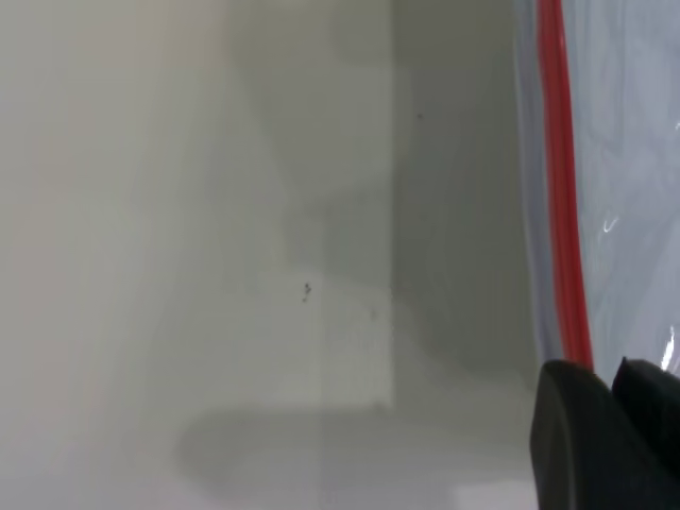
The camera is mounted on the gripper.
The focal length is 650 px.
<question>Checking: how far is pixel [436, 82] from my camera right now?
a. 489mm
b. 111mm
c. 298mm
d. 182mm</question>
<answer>c. 298mm</answer>
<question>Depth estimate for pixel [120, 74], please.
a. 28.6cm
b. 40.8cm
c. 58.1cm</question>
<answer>a. 28.6cm</answer>
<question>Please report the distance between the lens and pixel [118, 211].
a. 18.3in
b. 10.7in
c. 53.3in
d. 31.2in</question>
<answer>b. 10.7in</answer>
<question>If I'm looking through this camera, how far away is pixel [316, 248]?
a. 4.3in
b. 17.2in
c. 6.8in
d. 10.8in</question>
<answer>d. 10.8in</answer>
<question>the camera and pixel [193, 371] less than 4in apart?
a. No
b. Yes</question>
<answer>a. No</answer>
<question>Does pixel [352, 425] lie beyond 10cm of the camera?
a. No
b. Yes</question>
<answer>b. Yes</answer>
